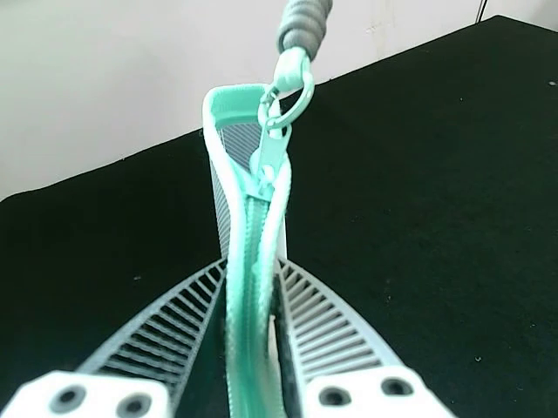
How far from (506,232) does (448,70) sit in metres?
0.306

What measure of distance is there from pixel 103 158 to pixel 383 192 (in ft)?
1.120

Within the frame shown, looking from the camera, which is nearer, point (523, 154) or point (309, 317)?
point (309, 317)

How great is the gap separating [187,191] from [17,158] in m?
0.197

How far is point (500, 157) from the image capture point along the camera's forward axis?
16.58 inches

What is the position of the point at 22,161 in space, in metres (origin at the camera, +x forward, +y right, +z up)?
(0.456, -0.294, 0.060)

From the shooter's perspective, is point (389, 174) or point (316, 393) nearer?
point (316, 393)

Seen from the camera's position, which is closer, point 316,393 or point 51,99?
point 316,393

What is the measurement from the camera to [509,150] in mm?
426

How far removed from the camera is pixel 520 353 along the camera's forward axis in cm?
27.8

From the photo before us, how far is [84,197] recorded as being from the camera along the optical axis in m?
0.475

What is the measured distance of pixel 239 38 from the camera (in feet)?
1.526

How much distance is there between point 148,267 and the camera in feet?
1.265

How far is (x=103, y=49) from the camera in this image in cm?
41.2

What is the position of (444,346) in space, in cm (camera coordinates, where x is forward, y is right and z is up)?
(29.1, 12.3, -9.7)

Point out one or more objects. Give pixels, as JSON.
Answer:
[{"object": "zip slider", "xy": [268, 158]}]

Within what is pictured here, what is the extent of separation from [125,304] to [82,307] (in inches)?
1.65

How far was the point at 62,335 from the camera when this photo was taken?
34.5 centimetres
